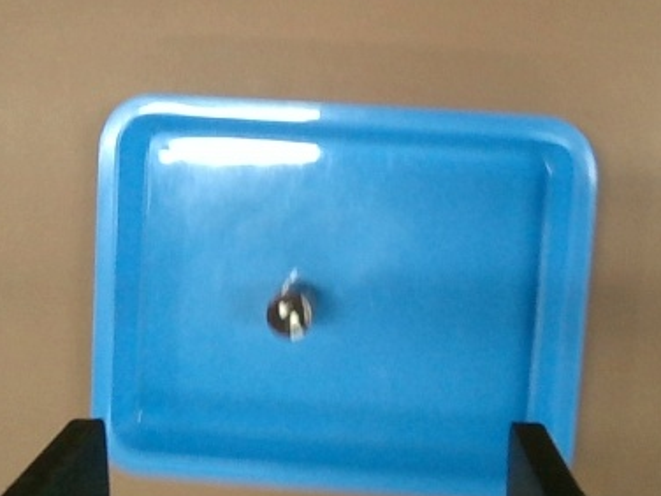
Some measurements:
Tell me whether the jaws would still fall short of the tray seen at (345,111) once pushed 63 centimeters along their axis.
nope

